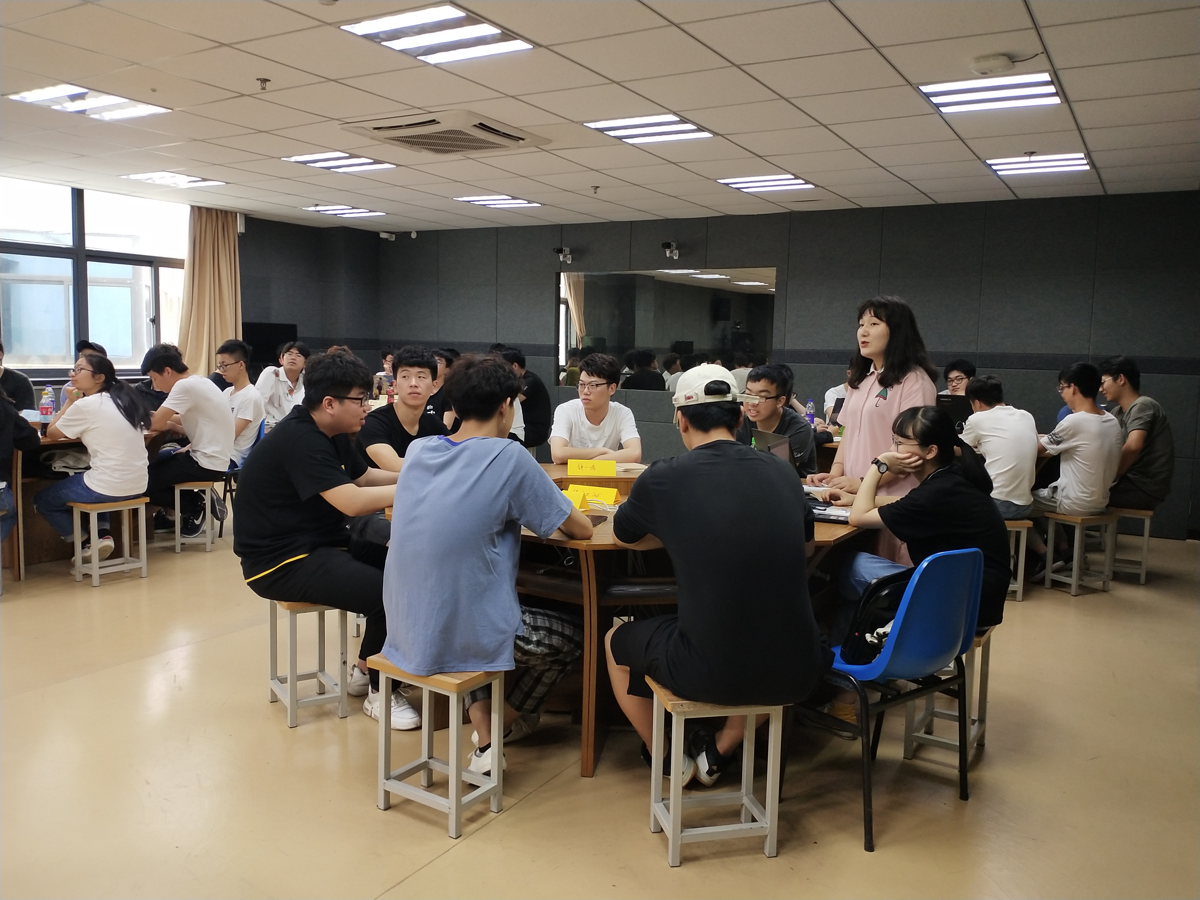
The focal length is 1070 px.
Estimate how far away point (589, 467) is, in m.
4.715
